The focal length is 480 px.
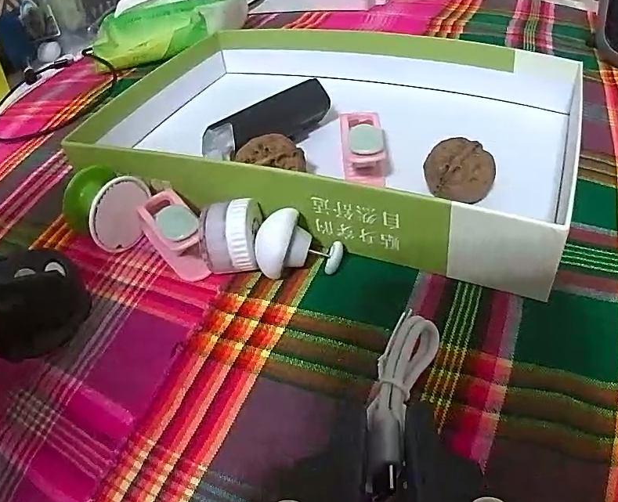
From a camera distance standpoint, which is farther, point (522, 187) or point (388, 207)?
point (522, 187)

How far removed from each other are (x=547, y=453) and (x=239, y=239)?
4.83 inches

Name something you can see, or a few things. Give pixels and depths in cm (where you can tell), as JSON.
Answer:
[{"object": "box", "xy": [493, 240], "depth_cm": 14.7}, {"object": "white cable", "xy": [395, 397]}]

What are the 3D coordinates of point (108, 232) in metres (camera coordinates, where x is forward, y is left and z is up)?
(0.198, 0.088, 0.009)

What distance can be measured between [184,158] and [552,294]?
0.151m

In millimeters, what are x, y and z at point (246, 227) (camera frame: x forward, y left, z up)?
(171, 22, 8)

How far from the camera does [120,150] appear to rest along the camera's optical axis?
209mm

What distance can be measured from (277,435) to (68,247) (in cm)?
15.2

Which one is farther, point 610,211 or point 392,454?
point 610,211

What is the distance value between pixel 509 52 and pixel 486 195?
0.327ft

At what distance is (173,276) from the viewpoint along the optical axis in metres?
0.193

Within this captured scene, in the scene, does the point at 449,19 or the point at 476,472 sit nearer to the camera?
the point at 476,472

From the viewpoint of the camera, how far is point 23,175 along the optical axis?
0.977 ft

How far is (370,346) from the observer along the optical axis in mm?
154

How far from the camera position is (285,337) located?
16.2cm

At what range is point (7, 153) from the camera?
0.338 metres

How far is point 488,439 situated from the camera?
0.123 m

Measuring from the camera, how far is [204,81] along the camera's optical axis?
0.319 metres
